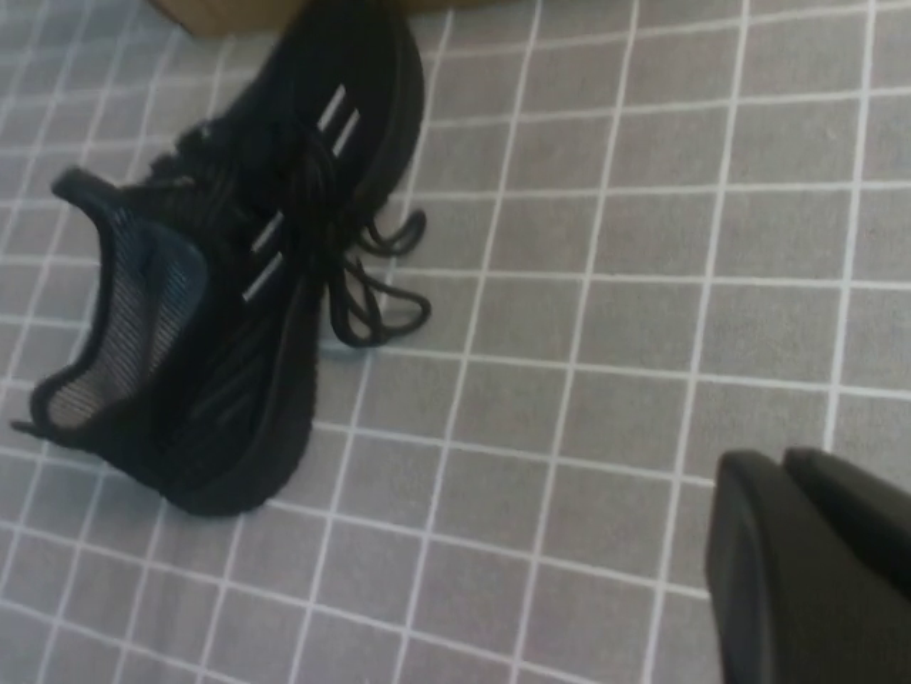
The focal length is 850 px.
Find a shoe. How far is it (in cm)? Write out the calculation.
Pixel: (241, 284)
Opposite edges: (71, 447), (416, 47)
Apparent size = √((416 - 71)² + (447 - 47)²) = 528 px
True size ≈ 24.4 cm
Depth = focal length × true size / apparent size = 850 × 24.4 / 528 = 39.3 cm
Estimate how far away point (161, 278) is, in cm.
35.0
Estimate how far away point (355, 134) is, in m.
0.398
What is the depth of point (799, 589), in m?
0.083
